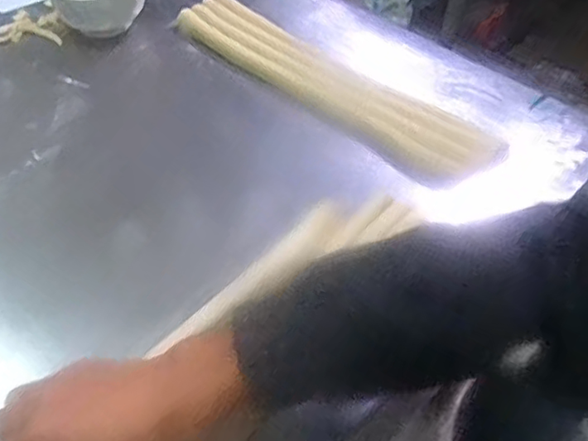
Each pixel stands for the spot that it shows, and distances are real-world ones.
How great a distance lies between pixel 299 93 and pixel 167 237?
0.747 ft

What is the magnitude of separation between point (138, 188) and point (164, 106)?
4.43 inches

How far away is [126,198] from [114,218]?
0.085ft

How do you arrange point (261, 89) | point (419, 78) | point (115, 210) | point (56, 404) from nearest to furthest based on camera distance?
point (56, 404), point (115, 210), point (261, 89), point (419, 78)

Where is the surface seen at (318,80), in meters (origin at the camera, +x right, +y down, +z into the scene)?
(0.029, -0.165, 0.703)

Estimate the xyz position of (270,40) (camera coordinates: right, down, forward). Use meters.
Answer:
(-0.030, -0.230, 0.758)

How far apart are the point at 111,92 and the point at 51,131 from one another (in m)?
0.093

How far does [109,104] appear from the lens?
694mm

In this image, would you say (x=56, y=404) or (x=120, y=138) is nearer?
(x=56, y=404)

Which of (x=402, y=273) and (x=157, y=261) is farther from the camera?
(x=157, y=261)

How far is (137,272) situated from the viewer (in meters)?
0.643

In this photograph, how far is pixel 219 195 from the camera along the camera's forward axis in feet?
2.219

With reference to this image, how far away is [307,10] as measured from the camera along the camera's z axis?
937 mm

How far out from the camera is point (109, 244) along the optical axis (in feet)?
2.085

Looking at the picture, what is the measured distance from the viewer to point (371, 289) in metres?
0.403

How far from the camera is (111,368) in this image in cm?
38.8

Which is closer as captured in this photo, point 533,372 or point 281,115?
point 533,372

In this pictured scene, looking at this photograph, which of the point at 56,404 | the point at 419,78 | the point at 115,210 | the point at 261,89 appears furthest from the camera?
the point at 419,78

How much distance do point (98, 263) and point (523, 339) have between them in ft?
1.400

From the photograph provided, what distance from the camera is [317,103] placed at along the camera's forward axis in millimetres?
689

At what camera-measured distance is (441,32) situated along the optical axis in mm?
2192

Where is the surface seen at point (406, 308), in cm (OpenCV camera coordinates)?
(7.2, 5.7, 40.2)

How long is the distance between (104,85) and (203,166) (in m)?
0.173
